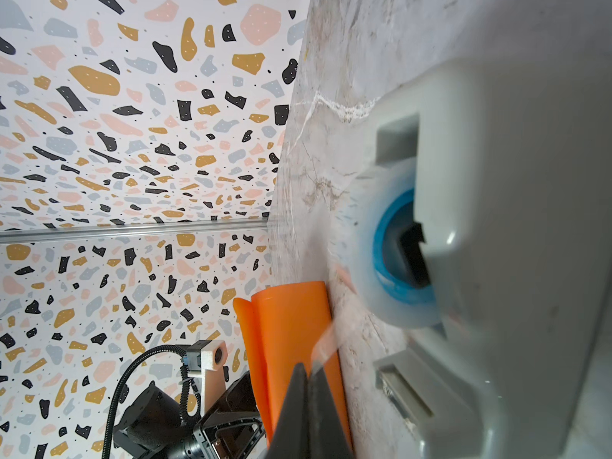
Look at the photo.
**I'd like to know the distance between pixel (82, 52) and the tape dispenser at pixel (523, 238). Report lengths in centimeters. A rough figure will do. Reply in plain English.**
Straight line: 57 centimetres.

**Let me know the depth of the tape dispenser at pixel (523, 238). Report lengths in centimeters. A rough figure will do. Reply in plain English.**
6 centimetres, roughly.

**Estimate the distance between the camera and pixel (203, 326). Report lengths in centimeters. A rough figure will do. Reply in plain English.**
Roughly 89 centimetres.

**Which one is less deep in the scene, pixel (319, 198) or pixel (447, 358)? Reply in plain English.**
That's pixel (447, 358).

**Work out how far pixel (82, 52) is from the camera's viewpoint. Report lengths in centimeters. A rough figure will do. Reply in plain English.**
Estimated at 39 centimetres.

**Pixel (594, 348) is how far from the camera, in centimeters? A rough figure will do. Reply in plain English.**
Looks like 7 centimetres.

**Work out which of pixel (428, 101) and pixel (381, 80) is closer to the camera. Reply in plain English.**
Looks like pixel (428, 101).

